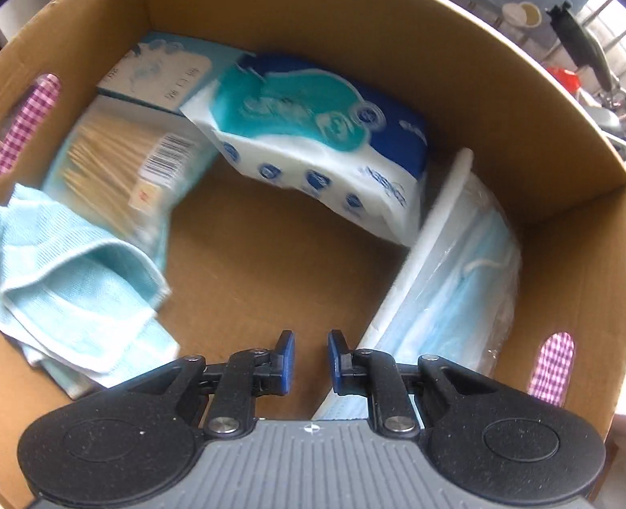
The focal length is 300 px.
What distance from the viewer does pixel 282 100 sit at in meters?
0.15

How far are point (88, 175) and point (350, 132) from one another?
0.521ft

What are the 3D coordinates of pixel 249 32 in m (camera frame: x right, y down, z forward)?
(-0.044, -0.155, 0.166)

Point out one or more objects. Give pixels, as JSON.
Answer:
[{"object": "cardboard box", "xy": [556, 124]}]

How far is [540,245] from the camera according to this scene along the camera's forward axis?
185mm

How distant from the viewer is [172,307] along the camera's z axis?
0.485ft

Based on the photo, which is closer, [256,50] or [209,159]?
[209,159]

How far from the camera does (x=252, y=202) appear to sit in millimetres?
170

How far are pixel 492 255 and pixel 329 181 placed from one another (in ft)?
0.37

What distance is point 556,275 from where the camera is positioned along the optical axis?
0.16m

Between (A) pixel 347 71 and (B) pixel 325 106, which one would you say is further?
(A) pixel 347 71

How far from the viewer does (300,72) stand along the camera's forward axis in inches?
6.00

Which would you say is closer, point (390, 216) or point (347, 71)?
point (390, 216)

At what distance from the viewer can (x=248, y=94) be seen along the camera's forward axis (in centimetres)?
14.6

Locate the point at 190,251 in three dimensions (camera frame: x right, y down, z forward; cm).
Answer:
(-6.7, -0.2, 15.7)

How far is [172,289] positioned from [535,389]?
223mm

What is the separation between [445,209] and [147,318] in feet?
0.52

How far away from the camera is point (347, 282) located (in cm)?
16.7
